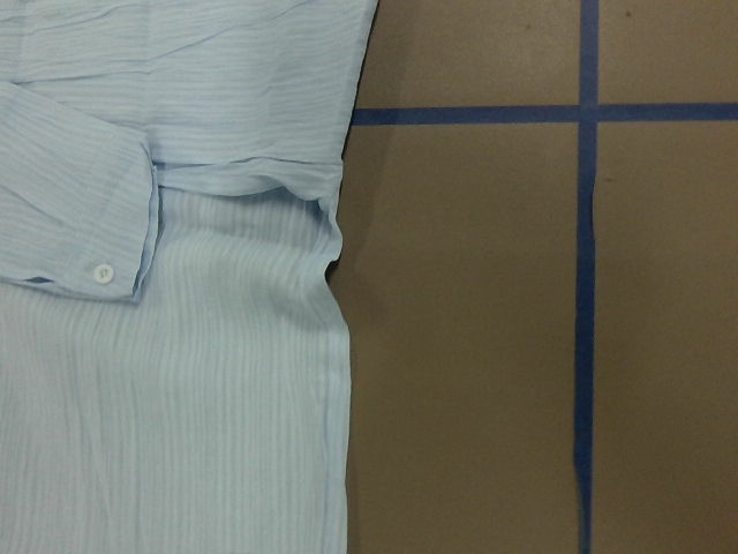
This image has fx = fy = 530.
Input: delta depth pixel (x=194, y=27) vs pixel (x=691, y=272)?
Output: About 5.2 centimeters
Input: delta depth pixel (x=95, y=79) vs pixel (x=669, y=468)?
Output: About 6.5 centimeters
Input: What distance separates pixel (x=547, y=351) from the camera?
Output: About 29.0 centimeters
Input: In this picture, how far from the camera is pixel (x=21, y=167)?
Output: About 34.1 centimeters
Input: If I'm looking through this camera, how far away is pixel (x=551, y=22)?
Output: About 30.3 centimeters
